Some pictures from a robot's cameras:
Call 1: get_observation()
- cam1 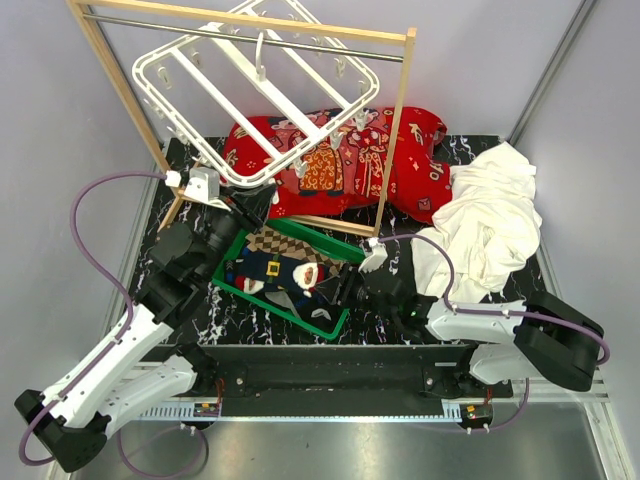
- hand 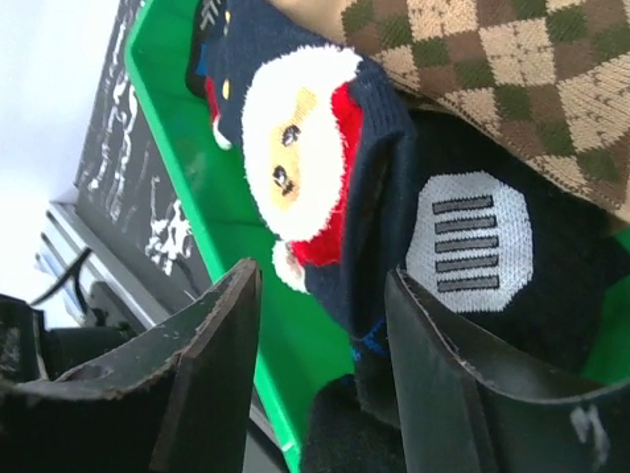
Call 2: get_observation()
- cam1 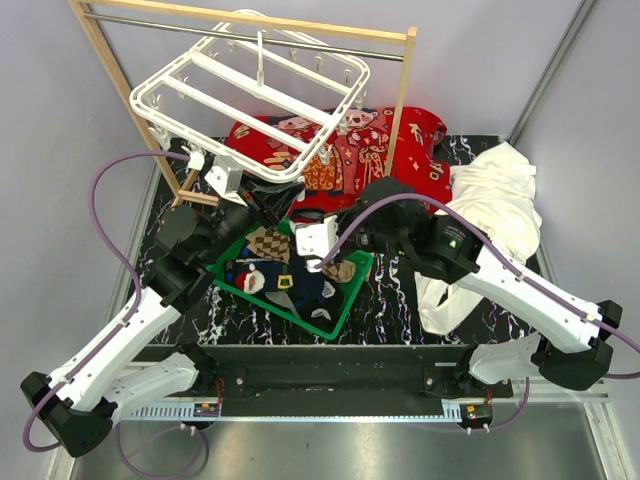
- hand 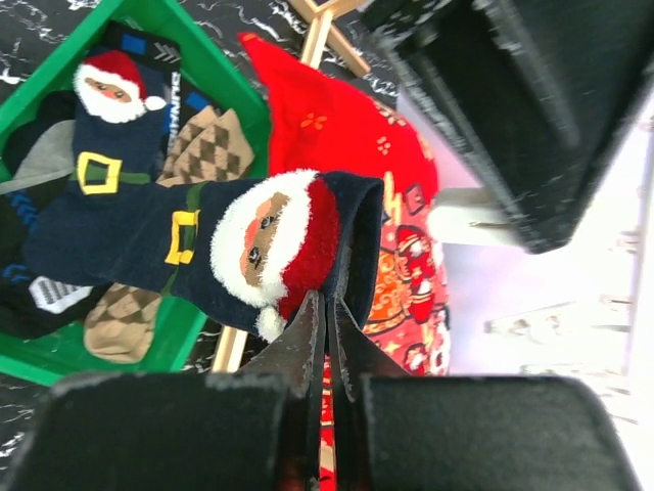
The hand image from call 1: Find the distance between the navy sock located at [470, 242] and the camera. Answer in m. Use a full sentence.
Judging by eye, the navy sock located at [470, 242] is 0.173 metres from the camera.
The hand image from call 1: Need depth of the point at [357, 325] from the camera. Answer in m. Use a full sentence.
Along the camera's viewing axis, the point at [357, 325] is 0.160 metres out.
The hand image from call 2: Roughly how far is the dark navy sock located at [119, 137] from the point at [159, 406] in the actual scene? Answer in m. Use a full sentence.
The distance separating the dark navy sock located at [119, 137] and the point at [159, 406] is roughly 0.400 metres.
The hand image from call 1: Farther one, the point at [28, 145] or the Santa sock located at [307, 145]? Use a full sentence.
Comparing the point at [28, 145] with the Santa sock located at [307, 145], the object at greater depth is the point at [28, 145].
